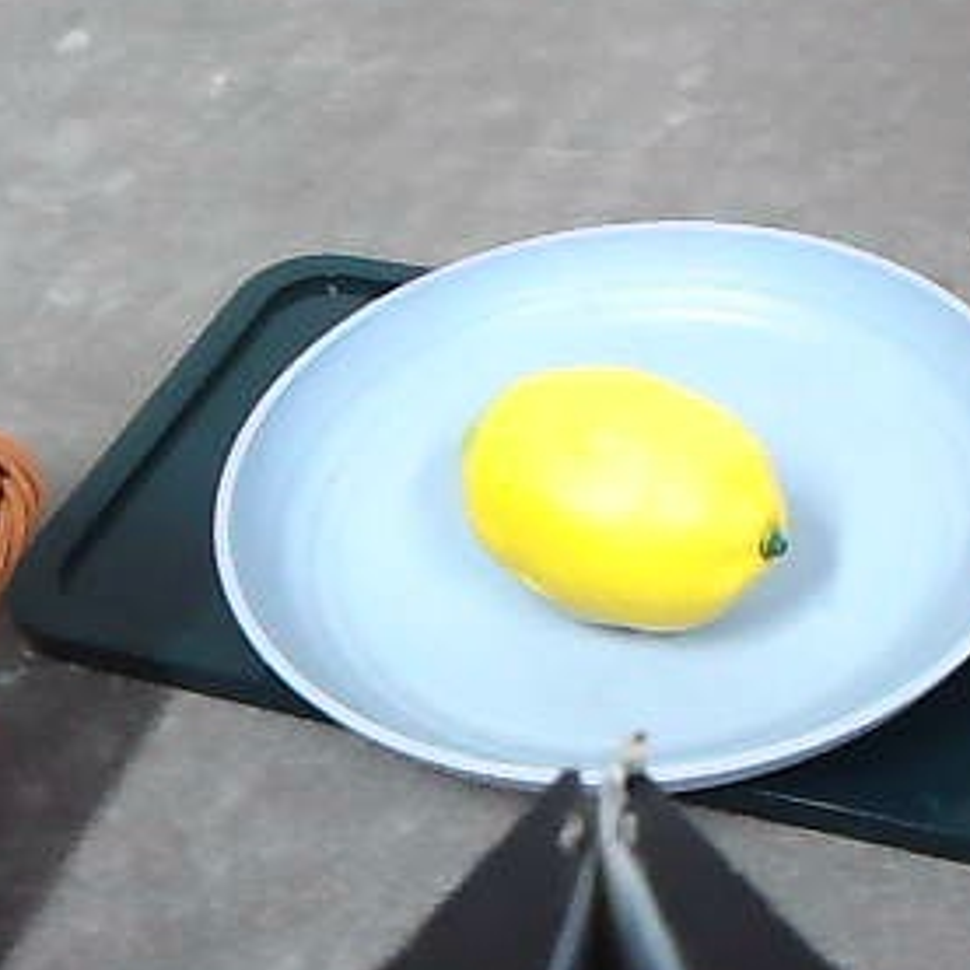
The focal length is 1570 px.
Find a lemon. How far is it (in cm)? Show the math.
Position in the image: (625, 492)
Edge pixels: (513, 383), (730, 601)
Span in the image = sqrt((730 - 513)**2 + (601 - 383)**2) = 308 px
Actual span ~ 6.9 cm
Distance from the camera = focal length * actual span / span in the image = 1570 * 6.9 / 308 = 35.2 cm
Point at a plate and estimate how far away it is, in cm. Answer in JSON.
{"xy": [898, 414], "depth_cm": 40.2}
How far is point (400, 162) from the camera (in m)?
0.55
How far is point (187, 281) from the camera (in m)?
0.51
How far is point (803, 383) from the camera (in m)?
0.42
